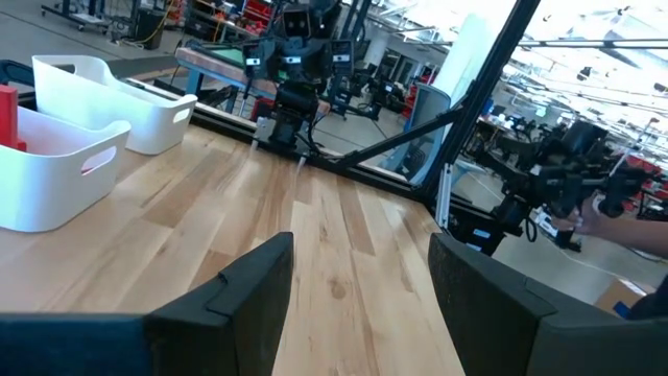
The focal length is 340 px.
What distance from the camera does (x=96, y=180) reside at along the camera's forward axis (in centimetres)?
34.5

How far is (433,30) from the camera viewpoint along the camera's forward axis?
3.848m

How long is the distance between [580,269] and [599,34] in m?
2.626

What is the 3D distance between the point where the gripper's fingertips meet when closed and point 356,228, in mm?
452

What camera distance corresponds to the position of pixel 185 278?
12.65 inches

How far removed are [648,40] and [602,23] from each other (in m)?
0.470

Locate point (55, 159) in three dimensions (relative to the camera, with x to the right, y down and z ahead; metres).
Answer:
(-0.229, -0.026, 0.273)

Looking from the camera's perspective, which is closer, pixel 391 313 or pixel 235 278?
pixel 235 278

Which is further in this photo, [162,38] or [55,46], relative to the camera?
[162,38]

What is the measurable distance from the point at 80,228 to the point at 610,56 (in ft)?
16.210

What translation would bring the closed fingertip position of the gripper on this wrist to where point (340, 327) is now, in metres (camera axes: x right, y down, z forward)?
(-0.005, 0.119, 0.232)

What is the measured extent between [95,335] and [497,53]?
806mm

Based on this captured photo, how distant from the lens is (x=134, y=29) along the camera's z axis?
4.321 metres

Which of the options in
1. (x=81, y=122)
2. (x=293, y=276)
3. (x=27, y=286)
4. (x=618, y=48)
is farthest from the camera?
(x=618, y=48)

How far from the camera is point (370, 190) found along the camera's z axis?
0.755 meters

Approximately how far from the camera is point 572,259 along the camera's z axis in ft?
11.413

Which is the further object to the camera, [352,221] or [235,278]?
[352,221]

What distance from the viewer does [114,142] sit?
349 mm

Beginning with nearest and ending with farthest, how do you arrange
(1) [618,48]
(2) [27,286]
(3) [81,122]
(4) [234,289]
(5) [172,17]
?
(4) [234,289] < (2) [27,286] < (3) [81,122] < (1) [618,48] < (5) [172,17]

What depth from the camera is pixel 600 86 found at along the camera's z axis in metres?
3.760

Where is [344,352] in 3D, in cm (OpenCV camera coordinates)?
(0.8, 15.1, 31.5)

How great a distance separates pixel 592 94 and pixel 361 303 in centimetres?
464.2

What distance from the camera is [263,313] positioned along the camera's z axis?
0.074 metres

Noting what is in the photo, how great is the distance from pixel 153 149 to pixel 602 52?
4.783m

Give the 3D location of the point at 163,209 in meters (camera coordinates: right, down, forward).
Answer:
(-0.208, 0.022, 0.405)

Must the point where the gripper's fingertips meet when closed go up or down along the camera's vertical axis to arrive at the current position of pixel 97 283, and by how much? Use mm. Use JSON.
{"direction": "down", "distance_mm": 58}

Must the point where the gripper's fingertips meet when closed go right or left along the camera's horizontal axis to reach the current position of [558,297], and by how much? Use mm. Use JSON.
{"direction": "right", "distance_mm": 34}
